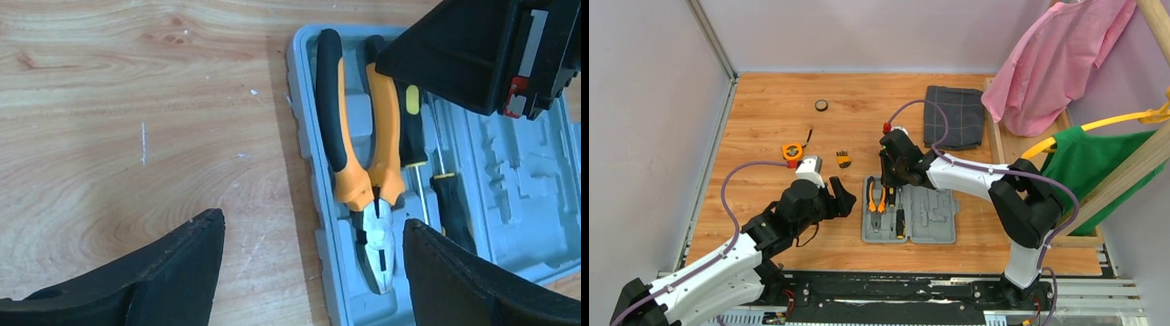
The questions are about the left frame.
Query: Does the thin black screwdriver at 450,211 appear on the left or right relative to the tool tip?
[A] right
[B] left
Result: A
Query: Give the along-axis distance from the fingertip plane to the thin black screwdriver at 450,211.
[A] 5.2 centimeters
[B] 8.2 centimeters
Result: B
Query: Looking at the image, is the yellow-and-black screwdriver at 413,126 situated on the gripper's left or right?
[A] left
[B] right
Result: B
Query: Moving forward 7 centimeters along where it's aimed, does the hand stay short of the yellow-and-black screwdriver at 413,126?
[A] No
[B] Yes
Result: B
